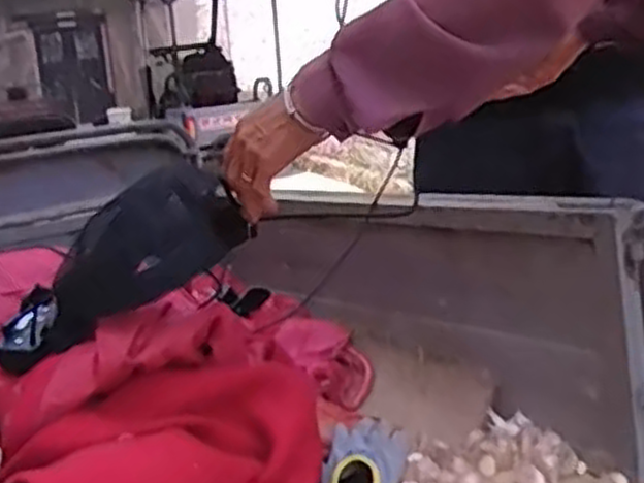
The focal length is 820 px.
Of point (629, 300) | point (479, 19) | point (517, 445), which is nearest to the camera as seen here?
point (479, 19)

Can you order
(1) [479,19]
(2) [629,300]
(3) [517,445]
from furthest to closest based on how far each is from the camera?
(3) [517,445]
(2) [629,300]
(1) [479,19]

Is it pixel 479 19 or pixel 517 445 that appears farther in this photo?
pixel 517 445

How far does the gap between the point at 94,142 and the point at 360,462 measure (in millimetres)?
902

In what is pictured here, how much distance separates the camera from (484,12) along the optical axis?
613 mm

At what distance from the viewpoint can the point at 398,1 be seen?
0.639 meters

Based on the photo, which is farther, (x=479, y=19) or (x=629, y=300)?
(x=629, y=300)

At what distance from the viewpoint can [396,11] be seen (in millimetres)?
643

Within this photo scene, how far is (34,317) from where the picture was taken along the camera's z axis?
0.848 meters

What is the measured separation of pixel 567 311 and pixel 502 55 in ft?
1.029

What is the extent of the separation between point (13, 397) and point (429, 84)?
49.7 centimetres

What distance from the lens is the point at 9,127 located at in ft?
4.496

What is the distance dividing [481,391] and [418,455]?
11.6 centimetres

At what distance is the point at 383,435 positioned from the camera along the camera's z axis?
908 mm

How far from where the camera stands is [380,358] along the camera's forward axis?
1.098 meters

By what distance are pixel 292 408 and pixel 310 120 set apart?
0.293 m

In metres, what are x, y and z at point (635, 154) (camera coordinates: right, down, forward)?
(0.458, -0.131, 1.245)

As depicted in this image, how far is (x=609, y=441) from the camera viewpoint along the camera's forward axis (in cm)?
82.9

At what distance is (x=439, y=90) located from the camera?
2.155ft

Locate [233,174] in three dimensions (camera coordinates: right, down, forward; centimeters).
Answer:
(-8.6, -6.5, 78.5)

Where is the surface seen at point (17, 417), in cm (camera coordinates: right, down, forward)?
(-27.9, 16.0, 74.5)

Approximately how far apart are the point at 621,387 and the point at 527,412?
0.400 feet
